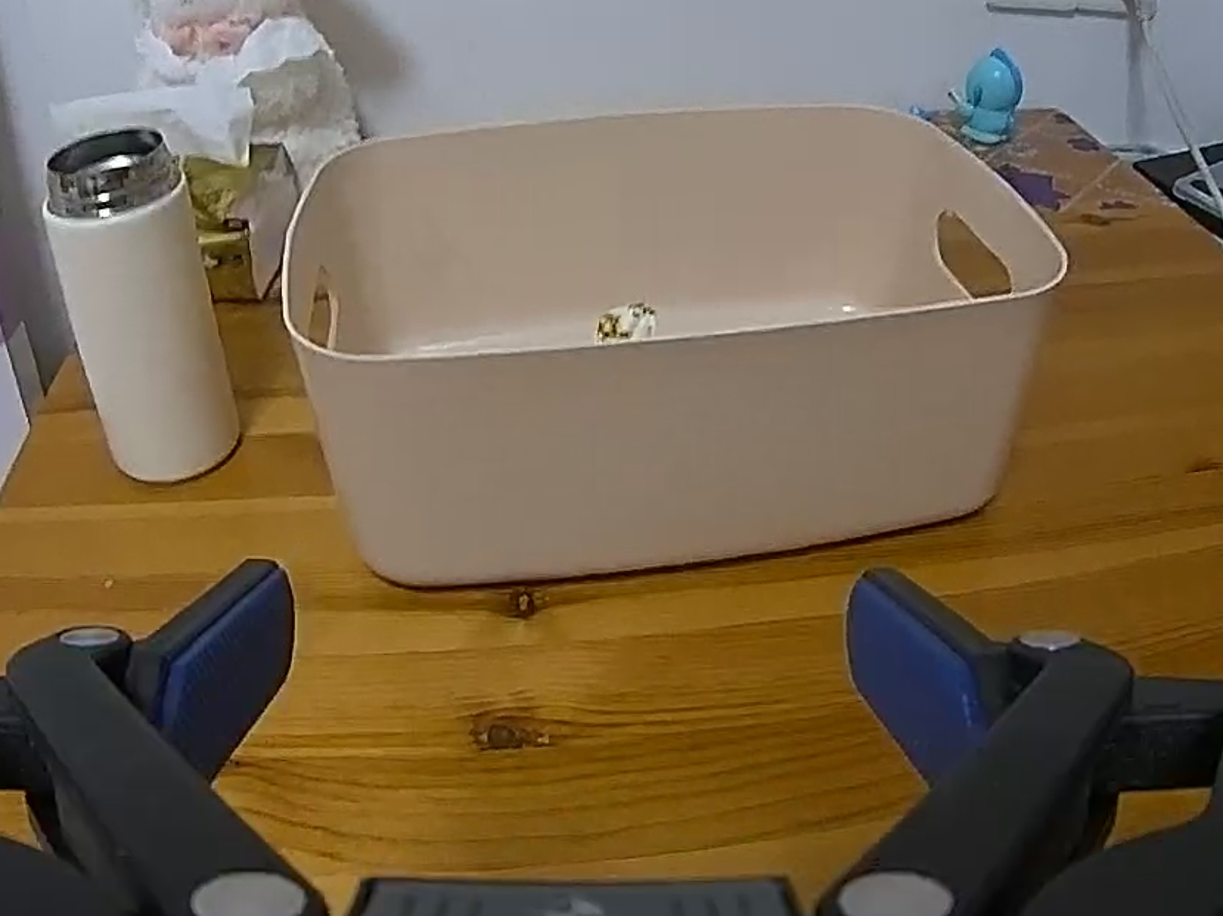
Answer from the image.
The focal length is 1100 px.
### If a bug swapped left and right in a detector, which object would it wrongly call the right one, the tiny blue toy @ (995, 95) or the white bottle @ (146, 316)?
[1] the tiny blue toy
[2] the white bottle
2

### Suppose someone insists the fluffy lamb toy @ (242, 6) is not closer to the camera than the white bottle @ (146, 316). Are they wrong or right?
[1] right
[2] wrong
1

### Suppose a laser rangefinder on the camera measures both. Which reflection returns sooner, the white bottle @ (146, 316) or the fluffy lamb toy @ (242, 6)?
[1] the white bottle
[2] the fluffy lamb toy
1

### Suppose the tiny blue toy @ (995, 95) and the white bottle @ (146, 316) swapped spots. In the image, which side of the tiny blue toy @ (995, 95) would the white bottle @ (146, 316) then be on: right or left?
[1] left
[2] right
2

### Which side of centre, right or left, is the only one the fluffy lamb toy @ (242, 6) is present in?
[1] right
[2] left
2

